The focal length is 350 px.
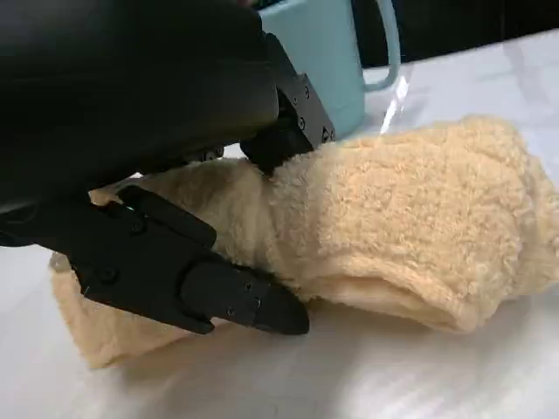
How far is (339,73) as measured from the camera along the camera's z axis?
0.813 ft

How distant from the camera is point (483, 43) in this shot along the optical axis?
647 millimetres

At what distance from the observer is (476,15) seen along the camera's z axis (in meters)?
0.627

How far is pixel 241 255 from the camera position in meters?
0.123

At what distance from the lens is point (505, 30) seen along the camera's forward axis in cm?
61.8

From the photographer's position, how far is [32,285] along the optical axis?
0.257m

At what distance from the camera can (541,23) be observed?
583 millimetres
